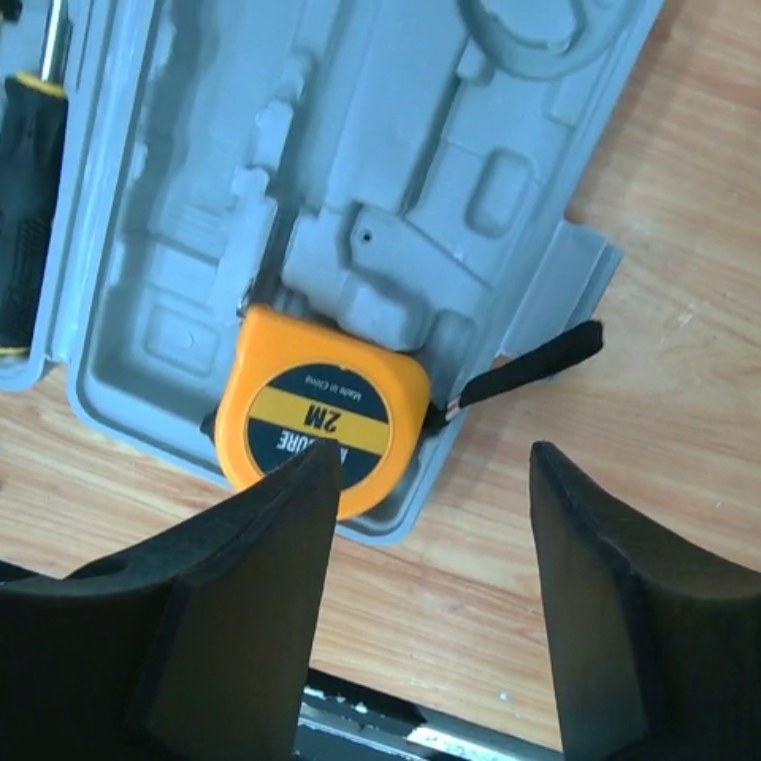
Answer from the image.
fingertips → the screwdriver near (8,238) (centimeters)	14.1
